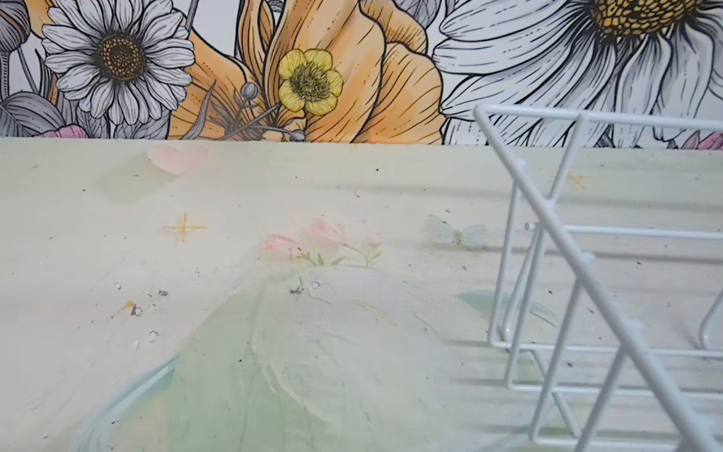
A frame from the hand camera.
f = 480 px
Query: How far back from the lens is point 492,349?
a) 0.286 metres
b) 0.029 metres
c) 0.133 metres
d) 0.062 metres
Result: a) 0.286 metres
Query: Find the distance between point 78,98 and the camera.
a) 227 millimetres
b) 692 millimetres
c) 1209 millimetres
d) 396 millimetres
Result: d) 396 millimetres
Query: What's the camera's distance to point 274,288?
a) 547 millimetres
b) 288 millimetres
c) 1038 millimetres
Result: b) 288 millimetres
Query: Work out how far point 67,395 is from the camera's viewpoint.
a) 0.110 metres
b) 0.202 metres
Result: b) 0.202 metres
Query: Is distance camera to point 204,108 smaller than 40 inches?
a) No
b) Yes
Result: b) Yes
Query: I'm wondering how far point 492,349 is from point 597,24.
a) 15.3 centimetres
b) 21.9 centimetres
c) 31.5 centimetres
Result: c) 31.5 centimetres
